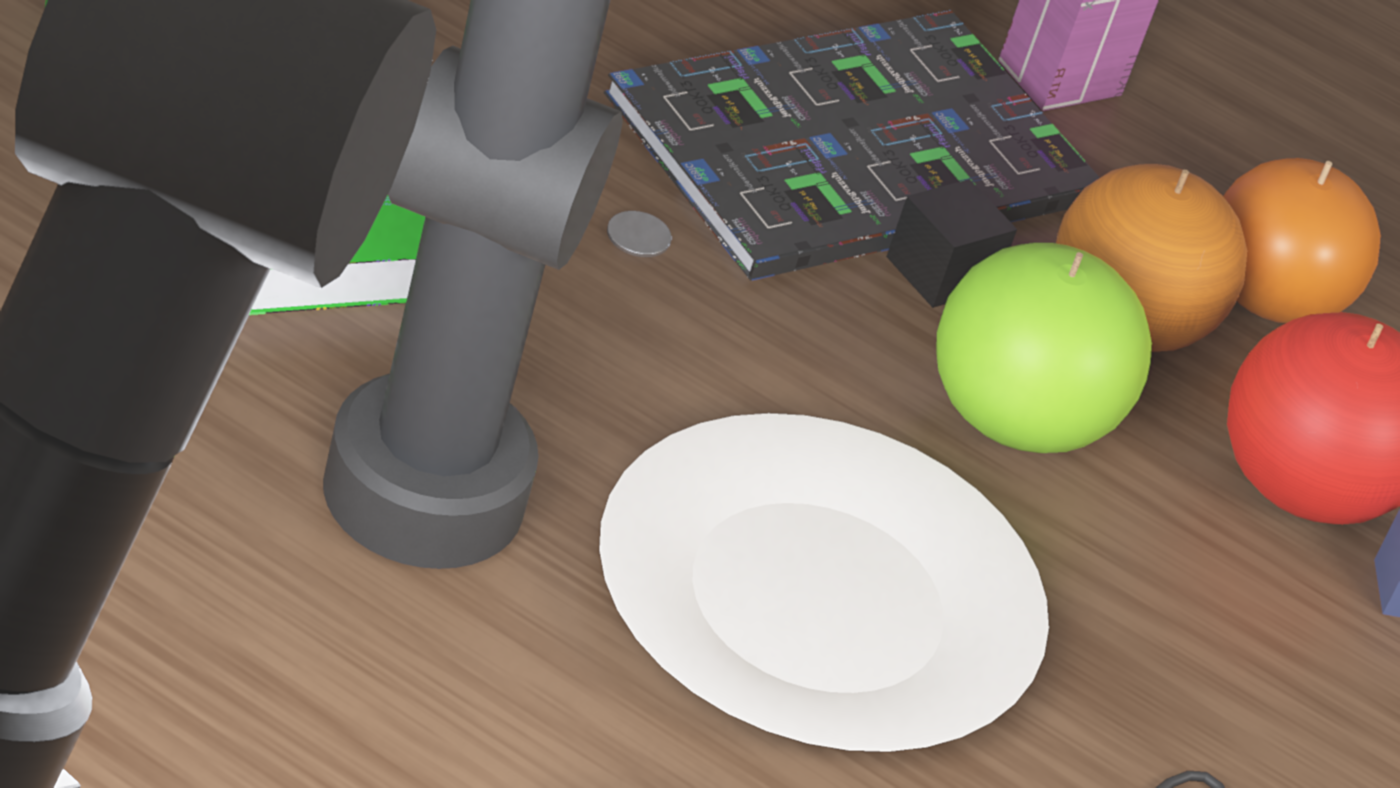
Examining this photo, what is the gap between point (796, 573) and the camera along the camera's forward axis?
1.292m

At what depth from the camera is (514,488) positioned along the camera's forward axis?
1.249 meters

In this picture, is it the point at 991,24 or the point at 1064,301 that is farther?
the point at 991,24

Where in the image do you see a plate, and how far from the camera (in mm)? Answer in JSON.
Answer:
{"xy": [824, 582], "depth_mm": 1292}

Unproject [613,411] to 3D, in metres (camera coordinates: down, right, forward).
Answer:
(0.007, -0.033, 1.339)

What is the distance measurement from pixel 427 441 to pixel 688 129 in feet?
0.900

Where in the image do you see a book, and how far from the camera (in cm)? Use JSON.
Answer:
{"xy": [844, 138], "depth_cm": 147.9}

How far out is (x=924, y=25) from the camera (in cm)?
155.1

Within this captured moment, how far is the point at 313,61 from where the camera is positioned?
0.640m

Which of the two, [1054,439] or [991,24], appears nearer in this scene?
[1054,439]

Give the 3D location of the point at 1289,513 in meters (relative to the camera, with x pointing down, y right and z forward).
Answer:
(0.047, 0.230, 1.384)

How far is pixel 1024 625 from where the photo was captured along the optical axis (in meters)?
1.285

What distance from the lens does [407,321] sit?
1.213 metres

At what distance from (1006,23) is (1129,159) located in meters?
0.097

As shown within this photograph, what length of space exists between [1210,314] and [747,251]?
7.27 inches

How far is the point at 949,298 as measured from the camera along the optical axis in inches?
53.64

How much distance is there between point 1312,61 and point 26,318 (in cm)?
104.0

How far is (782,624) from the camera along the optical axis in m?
1.271

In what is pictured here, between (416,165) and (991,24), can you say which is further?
(991,24)
